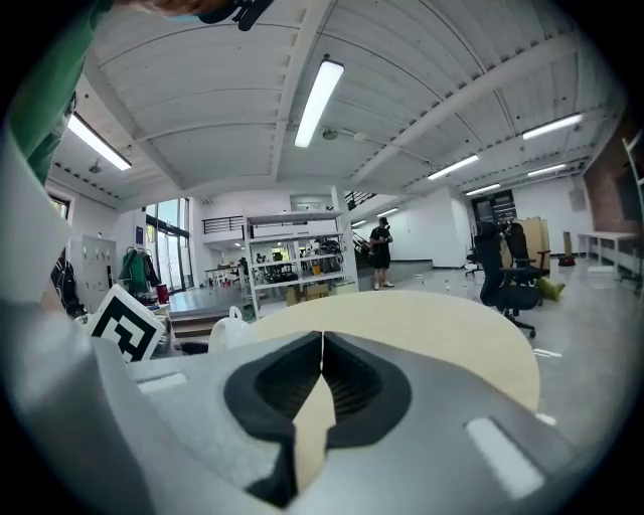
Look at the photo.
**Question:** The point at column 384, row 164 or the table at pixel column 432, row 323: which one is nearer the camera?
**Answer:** the table at pixel column 432, row 323

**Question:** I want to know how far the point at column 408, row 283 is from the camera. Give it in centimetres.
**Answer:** About 366.2 cm from the camera.

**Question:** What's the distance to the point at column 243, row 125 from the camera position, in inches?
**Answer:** Maybe 58.6 in.

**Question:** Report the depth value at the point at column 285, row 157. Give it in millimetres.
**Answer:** That's 2445 mm.

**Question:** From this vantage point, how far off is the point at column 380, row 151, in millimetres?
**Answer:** 2495 mm from the camera.

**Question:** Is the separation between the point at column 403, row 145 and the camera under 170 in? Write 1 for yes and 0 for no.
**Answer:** 1

